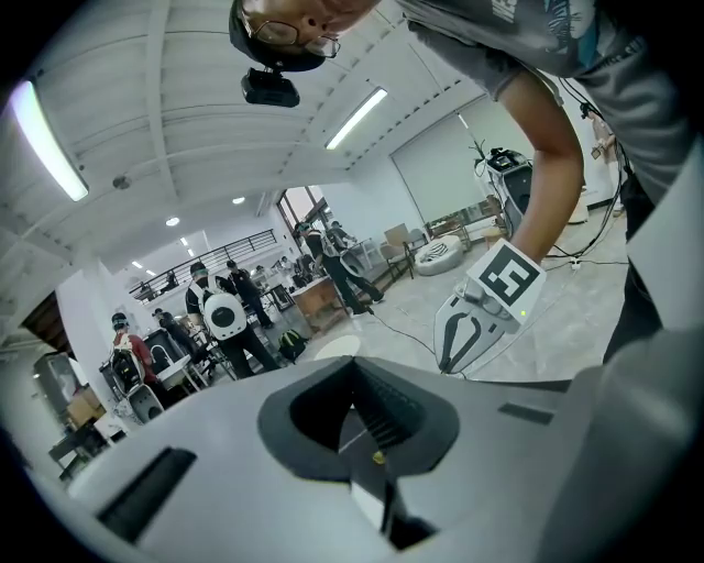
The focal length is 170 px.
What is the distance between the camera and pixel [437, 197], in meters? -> 3.075 m
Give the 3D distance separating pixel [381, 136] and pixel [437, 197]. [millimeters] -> 1743 mm
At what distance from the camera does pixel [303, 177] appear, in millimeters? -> 2899 mm
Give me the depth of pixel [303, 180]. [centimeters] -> 291.0 cm
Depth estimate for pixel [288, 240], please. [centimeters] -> 593.2 cm
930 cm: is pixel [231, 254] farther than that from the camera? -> No
